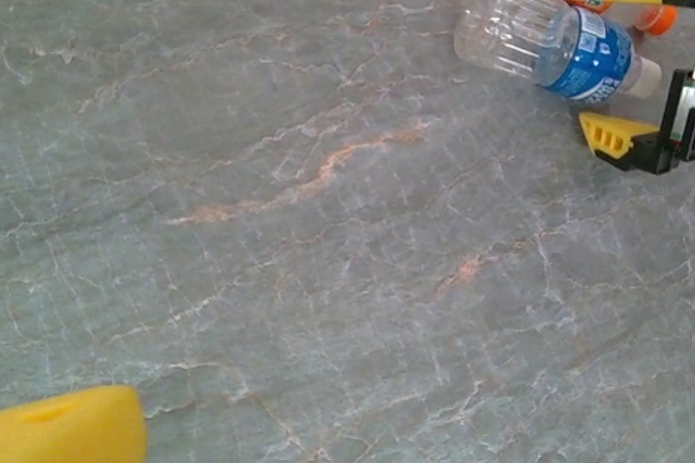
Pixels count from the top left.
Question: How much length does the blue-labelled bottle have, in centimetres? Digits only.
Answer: 16.3

